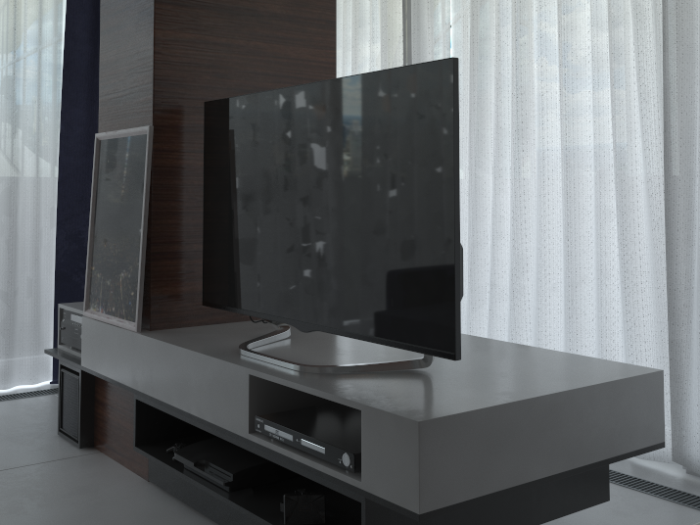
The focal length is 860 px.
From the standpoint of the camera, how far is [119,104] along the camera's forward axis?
10.4ft

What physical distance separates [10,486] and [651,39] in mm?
2718

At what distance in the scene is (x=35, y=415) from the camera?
3898 millimetres

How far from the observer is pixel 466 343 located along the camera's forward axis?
2776 millimetres

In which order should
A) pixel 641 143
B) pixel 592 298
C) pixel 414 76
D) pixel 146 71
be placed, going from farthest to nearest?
pixel 592 298 > pixel 641 143 > pixel 146 71 > pixel 414 76

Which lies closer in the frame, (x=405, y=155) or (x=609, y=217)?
(x=405, y=155)

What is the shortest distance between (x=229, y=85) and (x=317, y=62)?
1.36 feet

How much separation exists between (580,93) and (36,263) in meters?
2.79

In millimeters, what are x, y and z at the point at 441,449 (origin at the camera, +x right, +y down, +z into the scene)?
(190, 385, 1885)

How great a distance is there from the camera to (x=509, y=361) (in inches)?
97.5

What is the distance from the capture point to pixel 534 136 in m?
3.57

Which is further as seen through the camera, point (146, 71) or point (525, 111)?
point (525, 111)

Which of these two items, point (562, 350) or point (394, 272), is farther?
point (562, 350)

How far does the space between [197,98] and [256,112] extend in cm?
45

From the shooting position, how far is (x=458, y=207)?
6.61 ft

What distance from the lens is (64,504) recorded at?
2.82m

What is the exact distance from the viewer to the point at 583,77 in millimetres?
3353

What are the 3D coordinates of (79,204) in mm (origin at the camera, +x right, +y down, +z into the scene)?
(-1413, -304, 4504)

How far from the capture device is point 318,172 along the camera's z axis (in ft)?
7.98

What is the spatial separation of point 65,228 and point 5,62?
2.95 ft

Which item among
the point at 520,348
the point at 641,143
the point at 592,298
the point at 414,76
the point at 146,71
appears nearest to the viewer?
the point at 414,76

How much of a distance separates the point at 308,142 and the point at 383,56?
1.88m

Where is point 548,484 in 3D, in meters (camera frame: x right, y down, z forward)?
(0.52, 0.57, 2.38)
